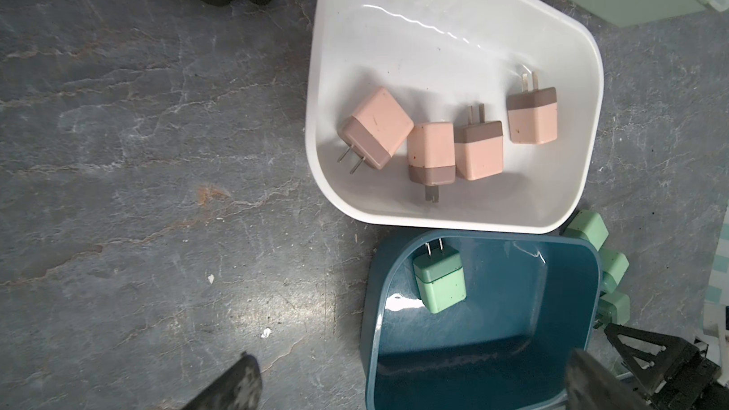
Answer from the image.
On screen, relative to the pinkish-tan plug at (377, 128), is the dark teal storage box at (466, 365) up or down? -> Down
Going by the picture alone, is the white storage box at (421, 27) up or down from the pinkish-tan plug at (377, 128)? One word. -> Up
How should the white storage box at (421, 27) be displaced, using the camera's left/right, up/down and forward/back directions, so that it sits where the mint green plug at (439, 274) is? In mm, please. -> Right by 17 mm, down by 196 mm, forward by 20 mm
